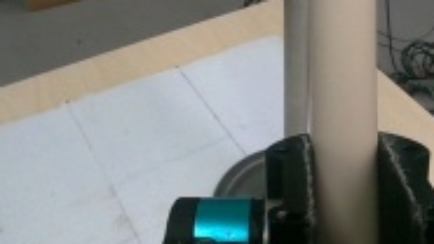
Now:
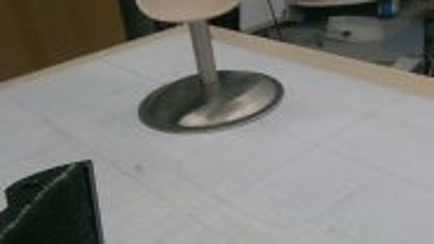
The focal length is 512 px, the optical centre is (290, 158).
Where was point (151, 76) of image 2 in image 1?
[230, 128]
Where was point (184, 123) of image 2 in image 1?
out of view
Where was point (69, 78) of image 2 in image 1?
[142, 102]
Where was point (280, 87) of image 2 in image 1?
hidden
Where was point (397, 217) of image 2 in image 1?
out of view
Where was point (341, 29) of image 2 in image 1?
out of view
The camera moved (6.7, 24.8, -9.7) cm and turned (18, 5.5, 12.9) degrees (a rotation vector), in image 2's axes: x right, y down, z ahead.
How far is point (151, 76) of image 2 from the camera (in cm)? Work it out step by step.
Same point in image 1: (230, 128)
Lens distortion: small
Corrected for the turn = (230, 128) rotated by (-18, -5.5, -12.9) degrees = (190, 312)
Shift in y = 312 - 76 = 236 px
Pixels from centre = 312 - 158 = 154 px
Depth = (focal length * move down - pixels from centre * move ahead) / shift = (512 * 24.8 - 154 * (-9.7)) / 236 = (12697.6 - (-1493.8)) / 236 = 14191.4 / 236 = 60.1 cm
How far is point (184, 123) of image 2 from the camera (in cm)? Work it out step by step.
Same point in image 1: out of view, so can't triangulate
Estimated depth: about 47.2 cm
